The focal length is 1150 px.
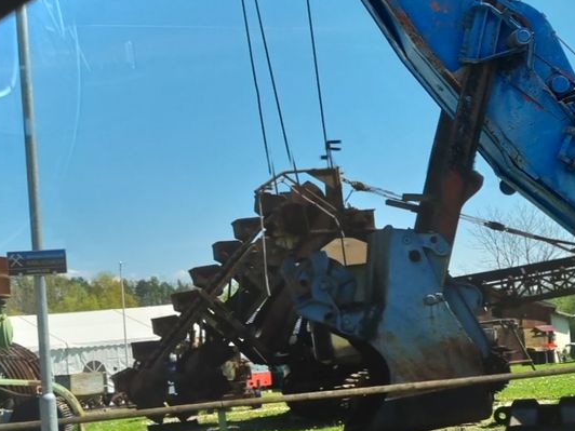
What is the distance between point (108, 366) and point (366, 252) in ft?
23.7

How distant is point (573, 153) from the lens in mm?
9536

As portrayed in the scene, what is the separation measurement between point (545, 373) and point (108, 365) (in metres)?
10.1

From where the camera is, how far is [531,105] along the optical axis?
31.2 ft

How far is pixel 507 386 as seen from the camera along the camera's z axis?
893cm

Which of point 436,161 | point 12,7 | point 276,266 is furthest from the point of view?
point 276,266

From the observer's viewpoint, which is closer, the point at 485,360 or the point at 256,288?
the point at 485,360

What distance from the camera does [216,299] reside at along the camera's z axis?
1542 centimetres

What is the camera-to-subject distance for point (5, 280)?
495cm

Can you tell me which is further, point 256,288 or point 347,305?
point 256,288

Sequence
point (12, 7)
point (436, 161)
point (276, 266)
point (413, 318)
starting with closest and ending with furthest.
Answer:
point (12, 7) → point (436, 161) → point (413, 318) → point (276, 266)

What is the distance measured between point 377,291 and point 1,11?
347 inches

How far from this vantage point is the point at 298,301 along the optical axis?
10.2 metres

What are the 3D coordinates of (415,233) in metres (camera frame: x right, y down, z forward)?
(1.05, 0.15, 9.46)

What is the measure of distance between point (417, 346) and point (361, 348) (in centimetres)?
72

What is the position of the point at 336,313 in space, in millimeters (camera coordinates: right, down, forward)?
(429, 860, 10008)

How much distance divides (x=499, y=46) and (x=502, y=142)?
785mm

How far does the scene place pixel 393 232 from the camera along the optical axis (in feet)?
31.5

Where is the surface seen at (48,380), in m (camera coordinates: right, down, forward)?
(-1.30, 0.90, 6.22)

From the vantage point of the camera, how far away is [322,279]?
1010cm

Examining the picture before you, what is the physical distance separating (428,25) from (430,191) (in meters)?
1.23

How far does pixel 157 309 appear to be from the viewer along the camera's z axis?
15.6 metres

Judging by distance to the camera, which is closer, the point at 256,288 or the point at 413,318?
the point at 413,318
